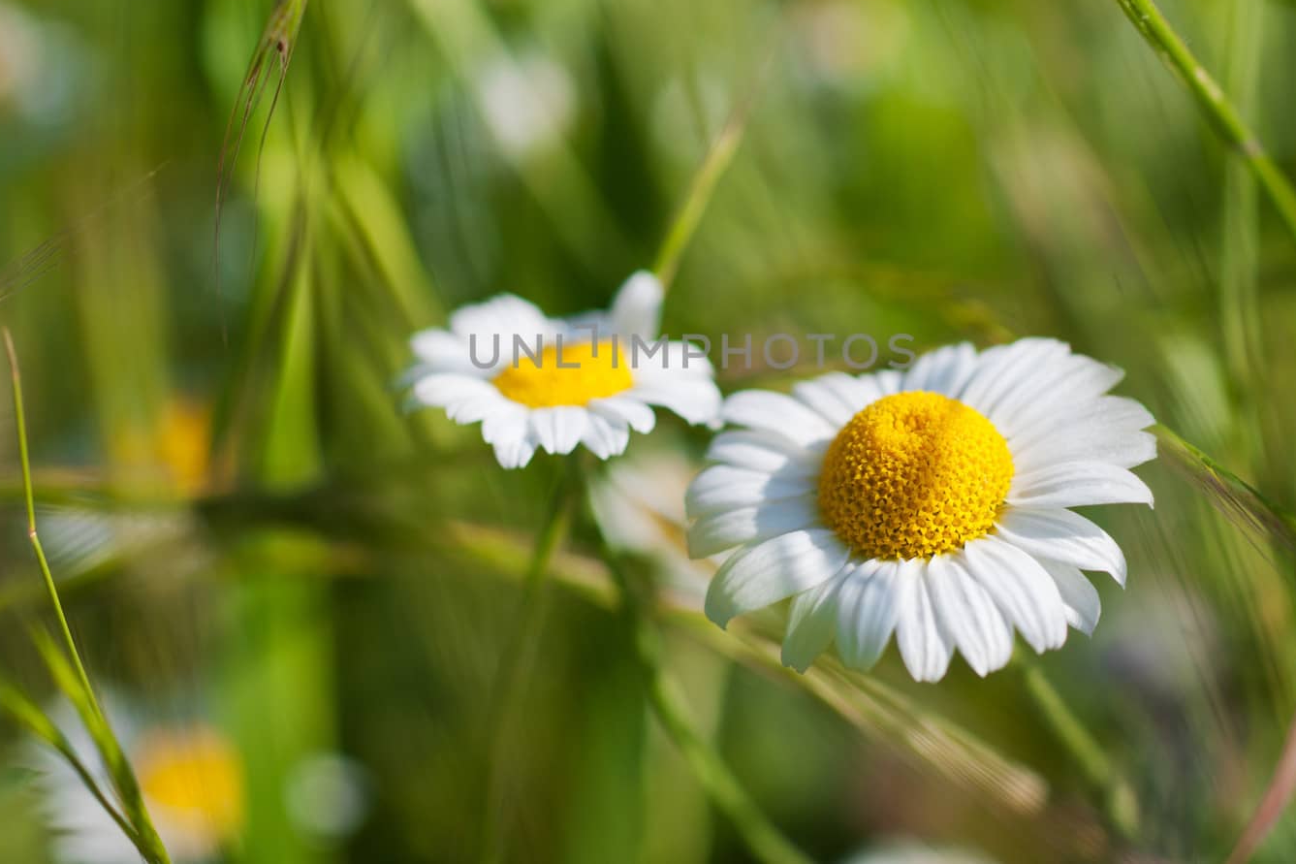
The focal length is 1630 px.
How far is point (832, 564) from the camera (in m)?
0.130
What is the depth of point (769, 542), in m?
0.131
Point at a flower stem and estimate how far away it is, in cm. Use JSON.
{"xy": [1240, 174], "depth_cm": 16.9}
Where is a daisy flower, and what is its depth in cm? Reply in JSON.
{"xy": [926, 503], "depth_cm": 12.9}
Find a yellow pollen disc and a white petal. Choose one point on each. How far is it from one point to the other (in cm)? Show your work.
Yellow pollen disc: at (914, 476), depth ≈ 12.9 cm
White petal: at (772, 573), depth ≈ 12.9 cm
Gap in the image plane ≈ 1.4 cm
Depth gap = 12.9 − 12.9 = 0.0 cm
Distance = √(gap in the image plane² + depth gap²) = √(1.4² + 0.0²) = 1.4 cm
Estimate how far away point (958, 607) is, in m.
0.123
